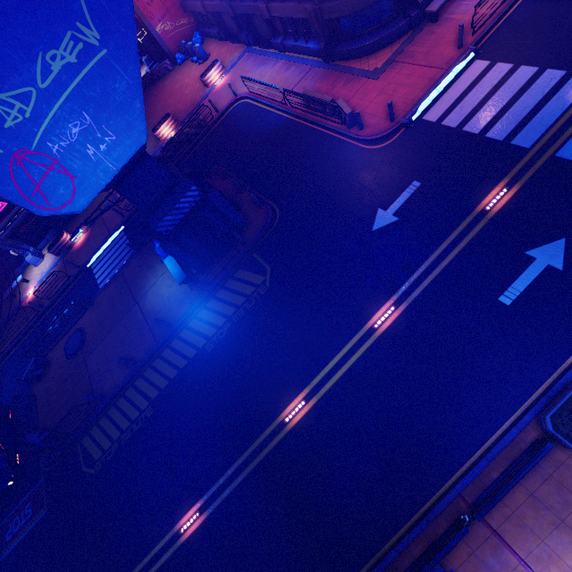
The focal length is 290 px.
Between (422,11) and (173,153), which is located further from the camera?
(173,153)

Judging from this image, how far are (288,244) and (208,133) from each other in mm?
13795

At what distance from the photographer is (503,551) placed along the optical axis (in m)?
7.45

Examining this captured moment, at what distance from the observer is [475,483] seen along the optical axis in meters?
8.16

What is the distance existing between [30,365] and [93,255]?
8712 mm

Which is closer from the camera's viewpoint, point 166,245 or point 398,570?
point 398,570

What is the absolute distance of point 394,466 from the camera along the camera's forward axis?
930 centimetres

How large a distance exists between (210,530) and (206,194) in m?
14.5

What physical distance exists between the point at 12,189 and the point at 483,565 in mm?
16080

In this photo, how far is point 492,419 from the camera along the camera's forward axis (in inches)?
341

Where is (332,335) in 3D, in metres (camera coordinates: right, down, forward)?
(1.91, 2.06, 11.86)

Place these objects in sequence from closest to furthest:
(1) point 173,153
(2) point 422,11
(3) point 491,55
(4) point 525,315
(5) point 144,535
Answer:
(4) point 525,315 < (5) point 144,535 < (3) point 491,55 < (2) point 422,11 < (1) point 173,153

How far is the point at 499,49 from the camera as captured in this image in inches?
531

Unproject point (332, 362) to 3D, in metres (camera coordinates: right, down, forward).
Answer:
(1.84, 3.06, 11.45)

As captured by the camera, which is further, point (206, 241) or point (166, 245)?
point (206, 241)

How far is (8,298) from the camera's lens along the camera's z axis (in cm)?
2664

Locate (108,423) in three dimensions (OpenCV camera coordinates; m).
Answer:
(-9.63, 7.45, 15.53)

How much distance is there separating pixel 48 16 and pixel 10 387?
25.1m

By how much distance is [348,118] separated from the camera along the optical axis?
15.0 meters

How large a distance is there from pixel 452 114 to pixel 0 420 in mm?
30935

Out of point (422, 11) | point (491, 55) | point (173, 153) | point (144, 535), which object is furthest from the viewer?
point (173, 153)

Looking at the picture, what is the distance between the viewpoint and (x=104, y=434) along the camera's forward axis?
605 inches

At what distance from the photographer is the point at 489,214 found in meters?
10.9
